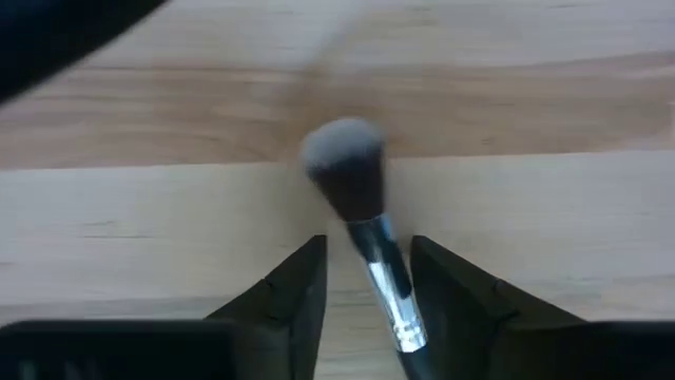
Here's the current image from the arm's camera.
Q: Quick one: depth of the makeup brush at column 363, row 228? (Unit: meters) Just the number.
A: 0.105
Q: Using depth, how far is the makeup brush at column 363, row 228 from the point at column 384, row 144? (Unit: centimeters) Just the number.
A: 2.6
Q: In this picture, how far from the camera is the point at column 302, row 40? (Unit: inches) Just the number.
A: 3.8
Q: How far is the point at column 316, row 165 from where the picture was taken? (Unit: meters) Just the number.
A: 0.103
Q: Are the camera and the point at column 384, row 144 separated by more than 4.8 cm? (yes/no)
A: yes
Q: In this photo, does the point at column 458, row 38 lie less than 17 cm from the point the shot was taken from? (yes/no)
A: yes
